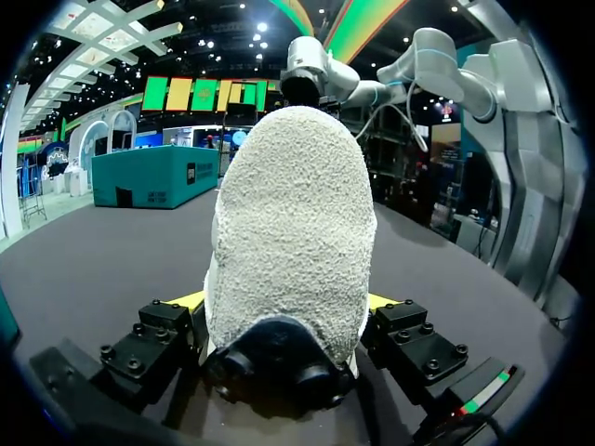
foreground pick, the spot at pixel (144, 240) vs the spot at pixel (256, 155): the spot at pixel (256, 155)
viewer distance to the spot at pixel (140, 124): 147.5 in
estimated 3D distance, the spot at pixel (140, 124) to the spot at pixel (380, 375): 246.9 in
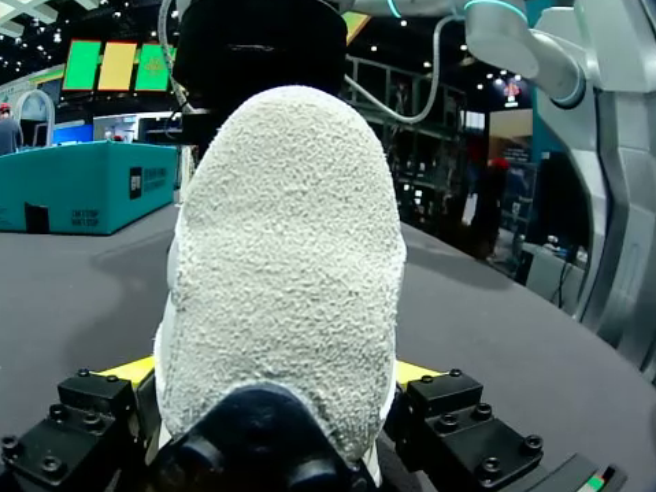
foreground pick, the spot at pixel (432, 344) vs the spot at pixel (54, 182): the spot at pixel (432, 344)
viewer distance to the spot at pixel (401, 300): 10.7 in
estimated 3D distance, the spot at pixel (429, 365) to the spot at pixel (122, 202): 18.1 in
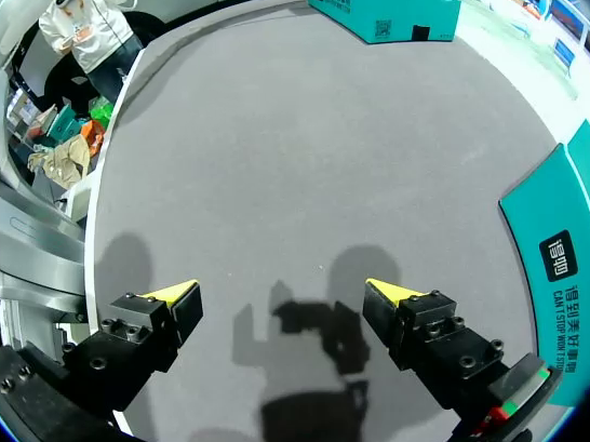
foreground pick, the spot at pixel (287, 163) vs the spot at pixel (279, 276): the spot at pixel (279, 276)
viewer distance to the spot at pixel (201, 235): 10.3 in
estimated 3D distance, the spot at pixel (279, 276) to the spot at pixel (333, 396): 5.8 in
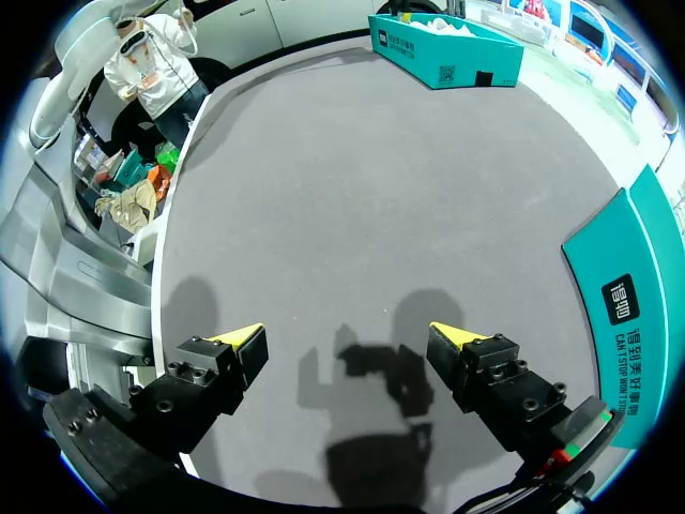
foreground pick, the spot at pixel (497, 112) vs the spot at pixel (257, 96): the spot at pixel (497, 112)
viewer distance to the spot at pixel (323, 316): 9.3 in
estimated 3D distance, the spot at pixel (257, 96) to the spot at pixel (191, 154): 9.7 in
